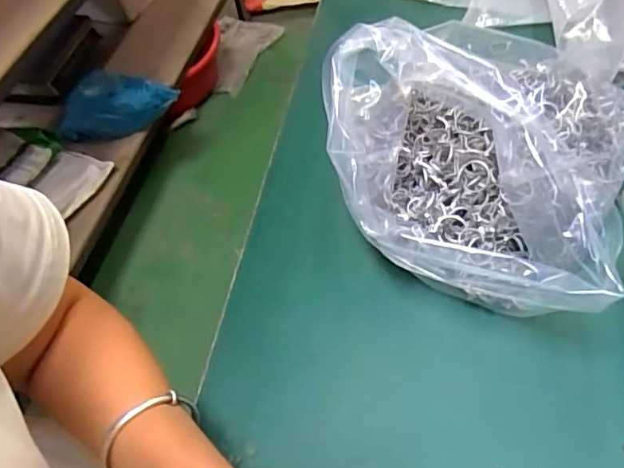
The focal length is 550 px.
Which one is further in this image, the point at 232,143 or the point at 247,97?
the point at 247,97

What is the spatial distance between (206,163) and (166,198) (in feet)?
0.493

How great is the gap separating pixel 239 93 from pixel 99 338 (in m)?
1.472

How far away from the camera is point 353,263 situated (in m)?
0.443

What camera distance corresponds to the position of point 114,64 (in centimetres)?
155.0

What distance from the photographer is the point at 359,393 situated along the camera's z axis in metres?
0.387

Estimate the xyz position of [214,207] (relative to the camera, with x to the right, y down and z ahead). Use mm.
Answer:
(-256, -69, 1424)

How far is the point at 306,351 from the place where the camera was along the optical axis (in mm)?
408

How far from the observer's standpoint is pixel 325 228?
45.9 cm

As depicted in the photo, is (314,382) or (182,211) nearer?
(314,382)

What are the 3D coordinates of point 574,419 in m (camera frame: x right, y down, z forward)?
(0.172, 0.122, 0.360)

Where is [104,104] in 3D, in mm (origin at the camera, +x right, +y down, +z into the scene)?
(-507, -316, 1317)

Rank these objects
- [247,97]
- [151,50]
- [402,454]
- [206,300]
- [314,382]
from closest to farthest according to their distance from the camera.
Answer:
[402,454] < [314,382] < [206,300] < [151,50] < [247,97]

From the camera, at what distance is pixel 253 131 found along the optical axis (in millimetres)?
1548

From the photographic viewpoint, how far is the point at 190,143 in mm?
1592

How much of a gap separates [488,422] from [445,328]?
0.236 ft

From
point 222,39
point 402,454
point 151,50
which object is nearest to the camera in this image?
point 402,454

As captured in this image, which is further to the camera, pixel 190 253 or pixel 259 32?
pixel 259 32

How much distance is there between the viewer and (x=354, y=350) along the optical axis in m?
0.407

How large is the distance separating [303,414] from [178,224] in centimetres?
109.9

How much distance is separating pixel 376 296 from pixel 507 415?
126 millimetres

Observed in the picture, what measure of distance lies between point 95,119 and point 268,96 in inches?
21.28

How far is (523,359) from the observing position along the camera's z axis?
38.6 centimetres
